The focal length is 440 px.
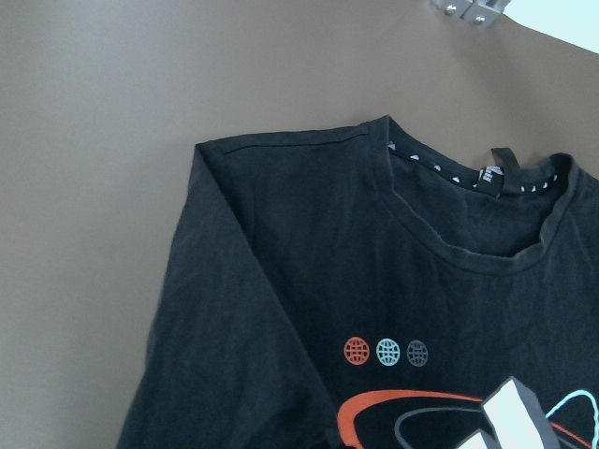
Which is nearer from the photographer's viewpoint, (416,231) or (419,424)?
(419,424)

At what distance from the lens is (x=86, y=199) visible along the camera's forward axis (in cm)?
27.0

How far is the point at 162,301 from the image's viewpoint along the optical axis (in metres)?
0.261

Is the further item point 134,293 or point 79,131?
point 79,131

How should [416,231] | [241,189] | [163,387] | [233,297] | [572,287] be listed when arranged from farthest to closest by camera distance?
1. [572,287]
2. [416,231]
3. [241,189]
4. [233,297]
5. [163,387]

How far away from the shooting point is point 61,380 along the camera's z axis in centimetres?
23.5

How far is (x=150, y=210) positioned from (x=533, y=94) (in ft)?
1.275

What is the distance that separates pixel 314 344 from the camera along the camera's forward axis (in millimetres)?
274

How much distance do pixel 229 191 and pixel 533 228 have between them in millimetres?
261

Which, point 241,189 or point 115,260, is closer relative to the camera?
point 115,260

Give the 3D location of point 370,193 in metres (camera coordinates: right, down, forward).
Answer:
(0.052, -0.025, 0.321)

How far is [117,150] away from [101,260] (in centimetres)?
7.5

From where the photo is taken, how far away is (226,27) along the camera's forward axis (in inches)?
13.66

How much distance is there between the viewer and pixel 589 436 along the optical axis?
1.069ft

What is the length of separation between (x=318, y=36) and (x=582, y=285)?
1.020 feet

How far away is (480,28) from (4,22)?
1.370 ft

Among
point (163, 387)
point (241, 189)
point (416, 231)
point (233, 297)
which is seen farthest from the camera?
point (416, 231)

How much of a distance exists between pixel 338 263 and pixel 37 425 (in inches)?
7.65

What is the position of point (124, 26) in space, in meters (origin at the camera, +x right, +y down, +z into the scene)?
(-0.129, -0.147, 0.319)

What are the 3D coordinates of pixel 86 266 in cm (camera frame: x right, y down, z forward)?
(-12.6, 2.3, 25.8)

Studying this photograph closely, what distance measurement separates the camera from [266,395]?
9.93 inches

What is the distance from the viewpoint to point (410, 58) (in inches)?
15.69

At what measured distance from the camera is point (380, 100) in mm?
371
